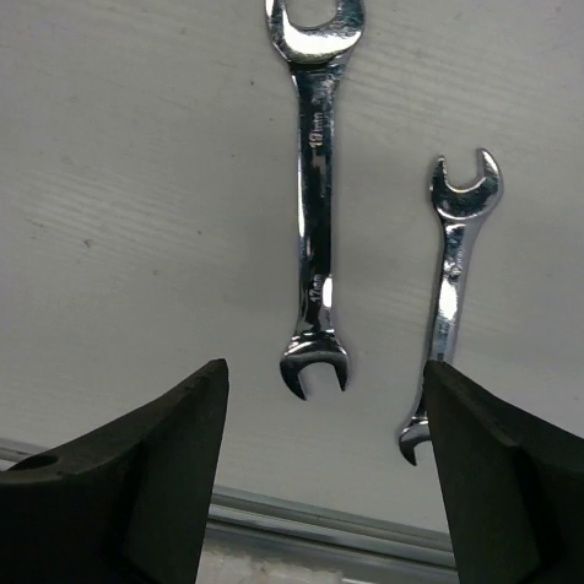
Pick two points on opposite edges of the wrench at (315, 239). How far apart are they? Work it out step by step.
Physical size ≈ 14.4 cm
Opposite edges: (315, 27), (315, 362)
Apparent size = 362 - 27 = 335 px
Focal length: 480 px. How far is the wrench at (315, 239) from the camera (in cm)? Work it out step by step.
Distance = focal length · physical size / apparent size = 480 · 14.4 / 335 = 20.6 cm
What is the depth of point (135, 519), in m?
0.080
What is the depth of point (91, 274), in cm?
21.7
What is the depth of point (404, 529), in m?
0.270
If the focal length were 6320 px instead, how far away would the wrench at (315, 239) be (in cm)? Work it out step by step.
Distance = focal length · physical size / apparent size = 6320 · 14.4 / 335 = 271.7 cm
